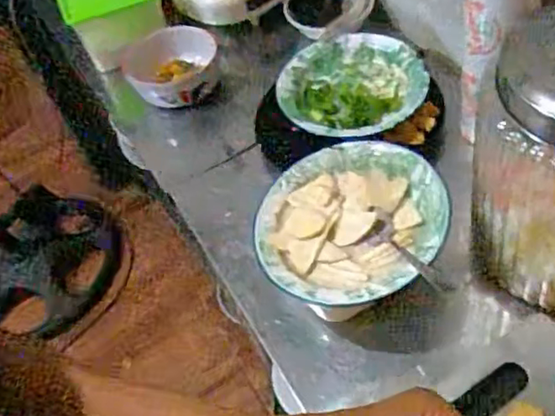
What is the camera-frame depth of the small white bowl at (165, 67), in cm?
97.3
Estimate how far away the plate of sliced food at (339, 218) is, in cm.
68.1
